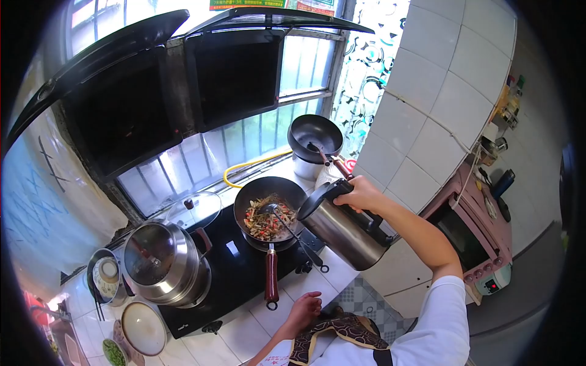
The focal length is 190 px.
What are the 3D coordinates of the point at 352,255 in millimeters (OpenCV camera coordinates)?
(171, 184, 461)

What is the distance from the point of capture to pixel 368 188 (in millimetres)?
363

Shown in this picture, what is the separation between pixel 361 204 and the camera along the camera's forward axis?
0.364 meters

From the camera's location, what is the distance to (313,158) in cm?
83.4

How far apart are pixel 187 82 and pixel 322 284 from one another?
80.0cm

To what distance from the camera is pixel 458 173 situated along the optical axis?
19.85 inches

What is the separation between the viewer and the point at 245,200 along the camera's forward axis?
0.668m

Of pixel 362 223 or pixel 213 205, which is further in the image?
pixel 213 205

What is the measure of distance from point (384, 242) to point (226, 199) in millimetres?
669

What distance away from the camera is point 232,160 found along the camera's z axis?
90.1cm

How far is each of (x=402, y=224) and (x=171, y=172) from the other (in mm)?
6190

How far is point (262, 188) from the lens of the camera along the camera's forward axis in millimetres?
690

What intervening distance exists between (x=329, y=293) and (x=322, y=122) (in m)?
0.757

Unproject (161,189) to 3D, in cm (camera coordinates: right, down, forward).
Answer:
(-56.2, 1.0, 68.8)

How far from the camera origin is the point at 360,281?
3.990 feet

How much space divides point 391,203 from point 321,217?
0.178 metres

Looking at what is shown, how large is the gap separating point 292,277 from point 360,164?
18.68 inches

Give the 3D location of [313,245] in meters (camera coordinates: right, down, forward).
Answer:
(0.091, 0.211, 0.651)

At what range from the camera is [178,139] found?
53.3cm
